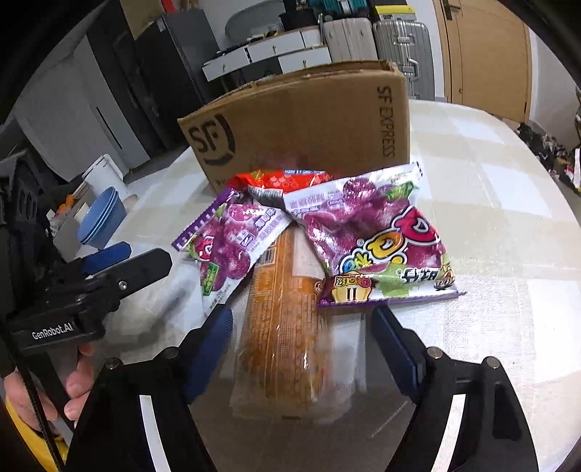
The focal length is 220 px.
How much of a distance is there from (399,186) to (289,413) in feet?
0.461

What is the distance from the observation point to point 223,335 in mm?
102

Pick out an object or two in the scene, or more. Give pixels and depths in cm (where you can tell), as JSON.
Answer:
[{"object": "blue bowl", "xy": [102, 218]}, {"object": "brown SF cardboard box", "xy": [309, 123], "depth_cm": 13.4}, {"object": "red packet", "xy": [283, 180], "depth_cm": 14.8}]

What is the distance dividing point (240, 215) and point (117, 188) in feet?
3.293

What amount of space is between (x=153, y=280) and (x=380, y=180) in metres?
0.152

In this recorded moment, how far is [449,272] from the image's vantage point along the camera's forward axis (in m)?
0.108

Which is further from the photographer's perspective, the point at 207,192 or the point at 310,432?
the point at 207,192

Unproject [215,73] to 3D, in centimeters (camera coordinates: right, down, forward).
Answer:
(-67.9, -142.5, 126.3)

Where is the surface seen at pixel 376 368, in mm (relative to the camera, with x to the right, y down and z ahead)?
(44, 67, 108)

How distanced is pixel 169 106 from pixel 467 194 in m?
2.571

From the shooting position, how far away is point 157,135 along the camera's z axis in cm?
204.6

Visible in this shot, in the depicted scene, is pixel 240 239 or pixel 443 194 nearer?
pixel 240 239

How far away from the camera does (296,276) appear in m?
0.122

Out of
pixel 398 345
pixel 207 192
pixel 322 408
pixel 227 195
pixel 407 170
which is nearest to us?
pixel 398 345

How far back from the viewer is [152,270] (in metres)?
0.113

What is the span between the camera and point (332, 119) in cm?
12.6

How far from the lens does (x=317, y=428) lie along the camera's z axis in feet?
0.310

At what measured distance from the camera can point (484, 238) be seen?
0.134m
